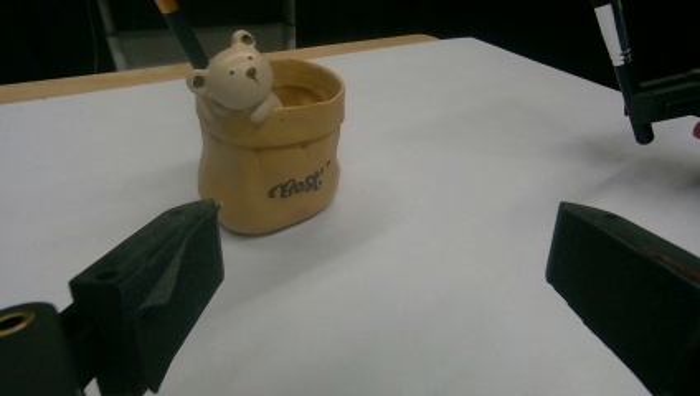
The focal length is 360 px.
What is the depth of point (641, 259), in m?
0.068
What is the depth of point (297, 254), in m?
0.200
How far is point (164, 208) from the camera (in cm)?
21.7
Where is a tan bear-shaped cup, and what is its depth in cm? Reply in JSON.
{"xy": [271, 103], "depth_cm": 16.2}
